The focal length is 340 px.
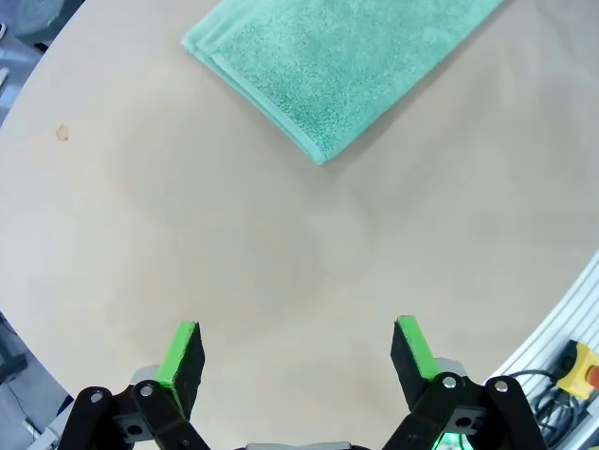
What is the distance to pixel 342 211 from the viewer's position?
0.931 feet

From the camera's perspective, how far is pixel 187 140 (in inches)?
11.11

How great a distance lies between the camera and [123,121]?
0.282 m

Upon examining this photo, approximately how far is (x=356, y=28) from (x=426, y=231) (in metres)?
0.185

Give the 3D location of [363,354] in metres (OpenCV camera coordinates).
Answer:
(0.059, 0.119, 0.299)

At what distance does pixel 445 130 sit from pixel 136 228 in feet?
0.952

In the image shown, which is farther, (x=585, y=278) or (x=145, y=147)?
(x=585, y=278)

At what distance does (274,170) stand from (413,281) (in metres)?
0.154

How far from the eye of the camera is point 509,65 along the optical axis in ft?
0.847

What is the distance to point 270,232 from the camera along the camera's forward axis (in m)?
0.289

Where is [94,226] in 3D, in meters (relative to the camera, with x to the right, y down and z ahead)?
(-0.201, 0.001, 0.296)

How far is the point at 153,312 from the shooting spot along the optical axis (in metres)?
0.304

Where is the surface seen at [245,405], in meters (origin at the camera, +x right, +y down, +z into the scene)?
(-0.055, 0.182, 0.312)

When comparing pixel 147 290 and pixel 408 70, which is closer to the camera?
pixel 408 70

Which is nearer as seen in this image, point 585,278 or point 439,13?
point 439,13

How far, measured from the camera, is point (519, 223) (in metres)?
0.277

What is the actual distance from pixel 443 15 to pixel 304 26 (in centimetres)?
12.8

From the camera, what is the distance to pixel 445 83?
0.869ft

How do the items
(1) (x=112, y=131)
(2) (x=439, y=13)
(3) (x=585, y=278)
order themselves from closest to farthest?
(2) (x=439, y=13) → (1) (x=112, y=131) → (3) (x=585, y=278)

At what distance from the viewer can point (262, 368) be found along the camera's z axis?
306 millimetres

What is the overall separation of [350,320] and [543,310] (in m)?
0.208

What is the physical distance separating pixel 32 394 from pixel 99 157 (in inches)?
72.25

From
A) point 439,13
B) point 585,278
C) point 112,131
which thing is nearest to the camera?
point 439,13
